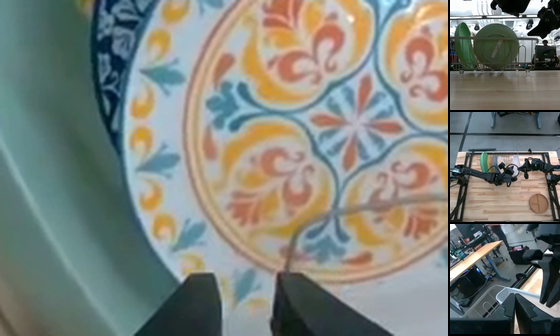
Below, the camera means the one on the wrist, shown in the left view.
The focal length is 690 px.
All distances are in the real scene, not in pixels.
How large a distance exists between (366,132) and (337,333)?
0.22m

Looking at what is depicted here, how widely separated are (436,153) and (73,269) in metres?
0.19

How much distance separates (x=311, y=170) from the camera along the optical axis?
0.966 ft

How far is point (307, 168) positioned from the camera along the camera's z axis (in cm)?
29.4

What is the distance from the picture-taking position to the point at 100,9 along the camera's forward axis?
0.947 ft

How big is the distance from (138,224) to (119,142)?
1.40 inches

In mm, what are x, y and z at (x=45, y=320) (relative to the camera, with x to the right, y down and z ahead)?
(-44, 38, 168)

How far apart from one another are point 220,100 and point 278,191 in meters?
0.05

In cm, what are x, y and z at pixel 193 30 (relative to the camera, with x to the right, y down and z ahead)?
(-1.2, -5.2, 26.6)

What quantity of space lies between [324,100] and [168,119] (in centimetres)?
6.5

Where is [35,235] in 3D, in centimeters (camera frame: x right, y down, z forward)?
(-4.4, 1.6, 15.7)

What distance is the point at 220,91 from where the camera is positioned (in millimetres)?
278

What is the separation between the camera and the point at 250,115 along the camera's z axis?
284 mm

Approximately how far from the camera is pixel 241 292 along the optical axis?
0.30m

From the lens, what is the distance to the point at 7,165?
0.506ft

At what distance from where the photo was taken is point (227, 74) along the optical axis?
276mm

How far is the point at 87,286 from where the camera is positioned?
158mm

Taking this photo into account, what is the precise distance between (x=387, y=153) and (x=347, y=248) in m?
0.04
